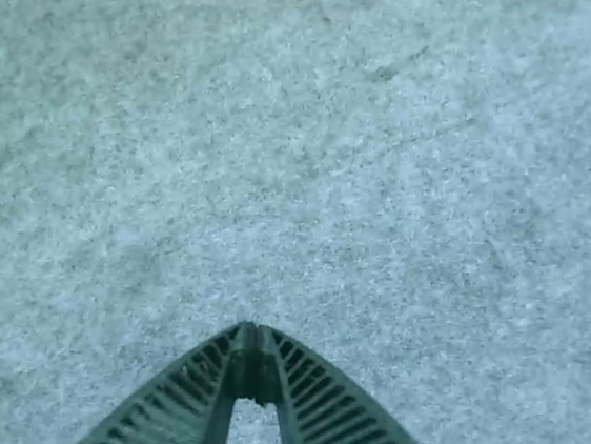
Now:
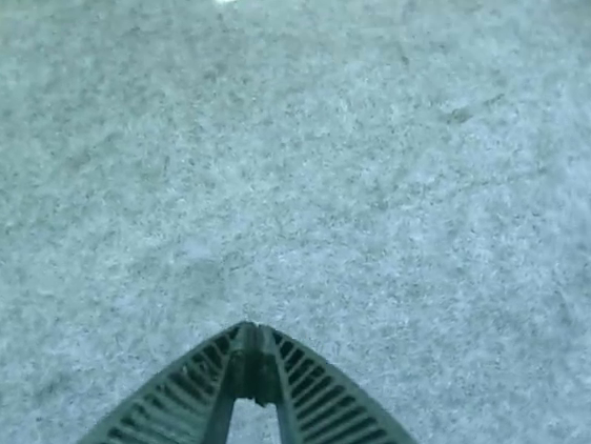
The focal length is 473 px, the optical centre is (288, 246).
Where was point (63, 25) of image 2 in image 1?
out of view
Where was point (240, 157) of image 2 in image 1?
[166, 138]
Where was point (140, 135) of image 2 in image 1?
[62, 126]
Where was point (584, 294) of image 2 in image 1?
[513, 239]
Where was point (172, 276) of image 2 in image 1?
[108, 267]
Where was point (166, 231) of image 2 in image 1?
[97, 223]
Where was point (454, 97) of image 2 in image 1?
[379, 54]
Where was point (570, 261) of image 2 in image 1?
[500, 208]
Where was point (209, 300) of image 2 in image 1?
[146, 287]
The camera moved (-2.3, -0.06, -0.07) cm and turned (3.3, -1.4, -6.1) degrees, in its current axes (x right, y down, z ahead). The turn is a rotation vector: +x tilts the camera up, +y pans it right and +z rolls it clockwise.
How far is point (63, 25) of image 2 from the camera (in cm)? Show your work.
In image 1: out of view, so can't triangulate
Depth by eye ≈ 25.1 cm
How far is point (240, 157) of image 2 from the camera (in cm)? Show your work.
In image 1: (166, 138)
Lens distortion: small
Corrected for the turn = (166, 138) rotated by (-3.3, 1.4, 6.1) degrees = (190, 155)
Parallax in x = 190 − 240 = -50 px
Pixels from centre = 190 − 288 = -98 px
Depth = (focal length × move right − pixels from centre × move ahead) / parallax = (473 × (-2.3) − (-98) × (-0.07)) / (-50) = (-1087.9 − 6.86) / (-50) = -1094.76 / (-50) = 21.9 cm
